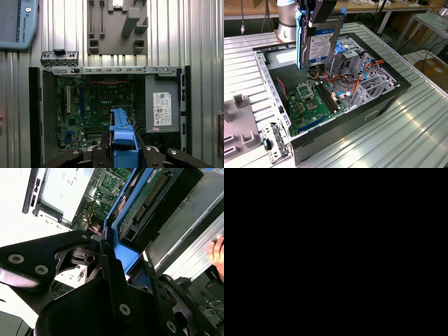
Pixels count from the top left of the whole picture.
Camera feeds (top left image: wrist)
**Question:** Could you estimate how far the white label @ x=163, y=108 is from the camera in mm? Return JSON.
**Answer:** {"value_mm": 324}

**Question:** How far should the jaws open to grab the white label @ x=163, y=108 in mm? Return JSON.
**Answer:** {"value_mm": 42}

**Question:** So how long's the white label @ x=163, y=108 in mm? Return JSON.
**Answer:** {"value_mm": 77}

